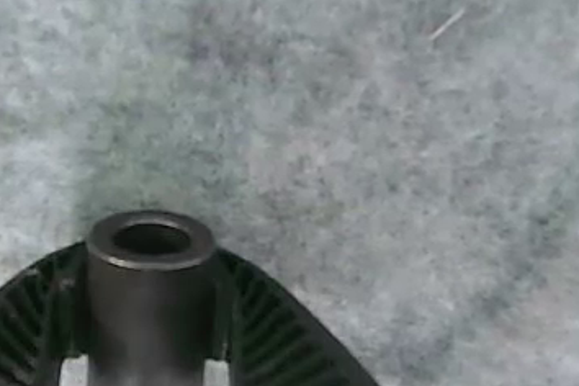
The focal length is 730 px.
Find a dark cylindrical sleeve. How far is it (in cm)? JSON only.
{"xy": [149, 352], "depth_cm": 10.7}
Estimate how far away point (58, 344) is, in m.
0.10
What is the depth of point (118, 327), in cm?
10.6
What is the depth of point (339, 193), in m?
0.12
